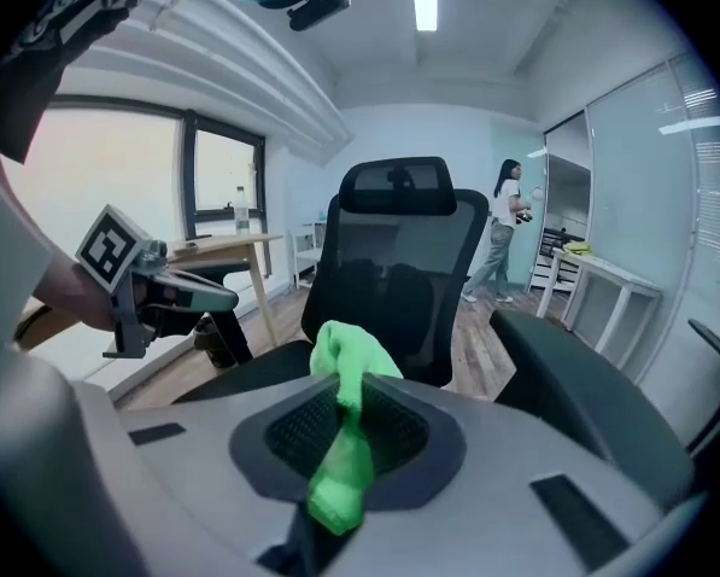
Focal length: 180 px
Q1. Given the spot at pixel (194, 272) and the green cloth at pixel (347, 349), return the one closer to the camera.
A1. The green cloth at pixel (347, 349)

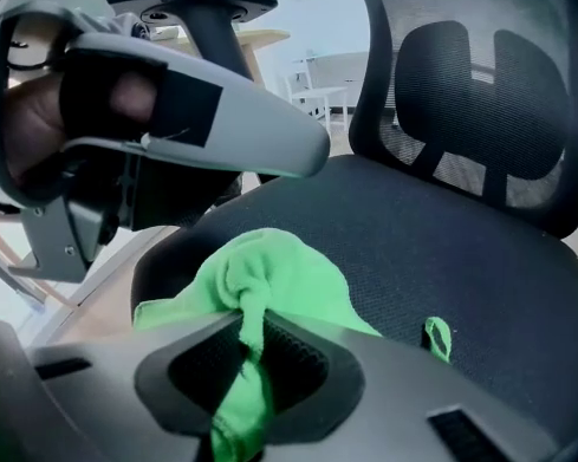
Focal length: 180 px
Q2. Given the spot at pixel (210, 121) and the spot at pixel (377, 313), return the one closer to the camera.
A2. The spot at pixel (210, 121)

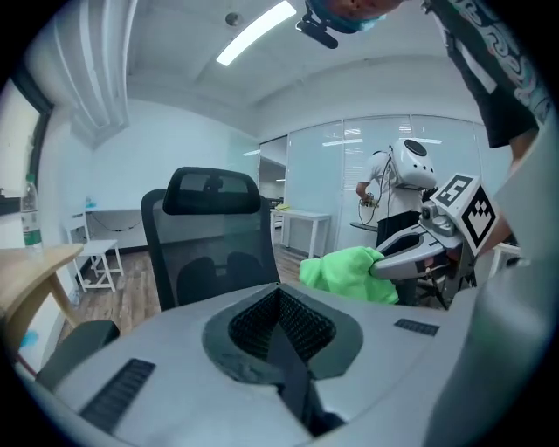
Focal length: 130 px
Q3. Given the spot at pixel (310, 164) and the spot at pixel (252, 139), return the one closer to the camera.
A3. The spot at pixel (310, 164)

